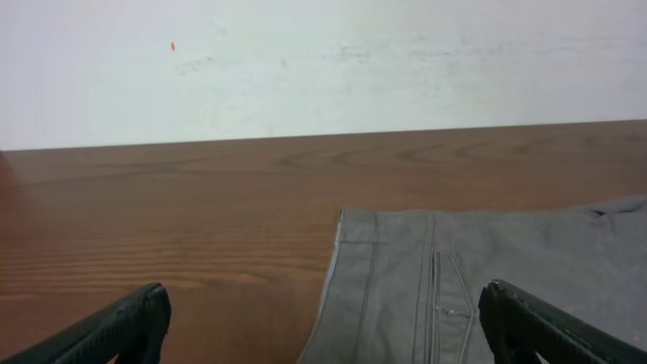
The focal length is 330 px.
**Ranking pixel (54, 16) and pixel (122, 268) by distance from the camera, which comes out farther? Answer in a sentence.**
Comparing how far pixel (54, 16) and pixel (122, 268) are from the camera, the farther is pixel (54, 16).

**Estimate, in the real 3D scene, the distance from pixel (122, 268) to pixel (529, 298). Answer in a sentence.**
The distance from pixel (122, 268) to pixel (529, 298) is 36.4 cm.

**How far is pixel (539, 27) from where the picture was taken? Answer in a sentence.**
The distance between the lens and pixel (539, 27) is 53.1 cm.

**Distance of pixel (305, 158) from the lens? Answer in a sentence.**
Along the camera's viewing axis, pixel (305, 158) is 52.1 cm out.

**what is distance of pixel (436, 27) to the camera
Answer in a sentence.**
Pixel (436, 27) sits 51.7 cm from the camera.

